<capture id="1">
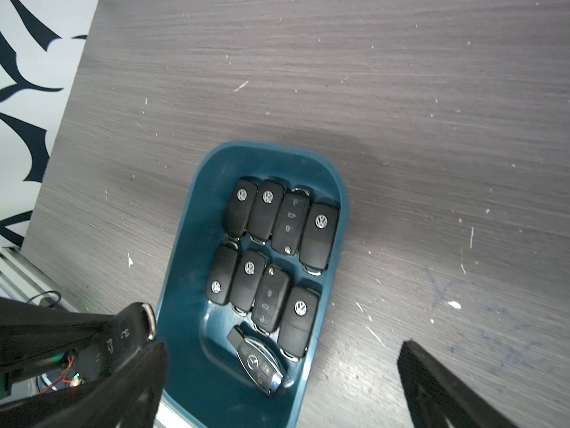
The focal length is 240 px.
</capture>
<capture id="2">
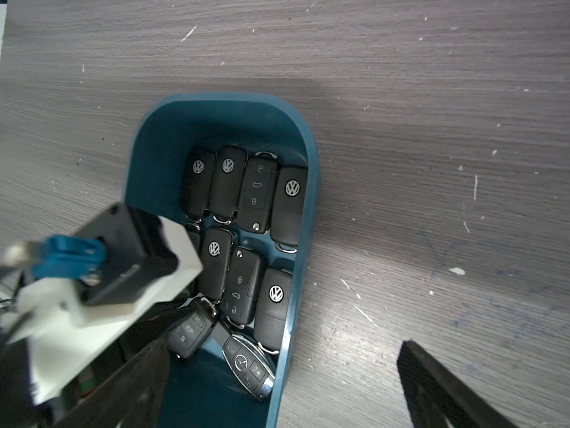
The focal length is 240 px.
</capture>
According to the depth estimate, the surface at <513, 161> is 158 mm from the camera.
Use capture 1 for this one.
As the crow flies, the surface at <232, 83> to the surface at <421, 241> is 308 mm.
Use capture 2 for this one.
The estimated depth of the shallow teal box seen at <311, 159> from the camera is 142 mm.
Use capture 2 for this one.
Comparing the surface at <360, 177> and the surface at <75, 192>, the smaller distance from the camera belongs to the surface at <360, 177>.
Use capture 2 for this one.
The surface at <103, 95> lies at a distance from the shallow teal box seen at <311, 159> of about 346 mm.
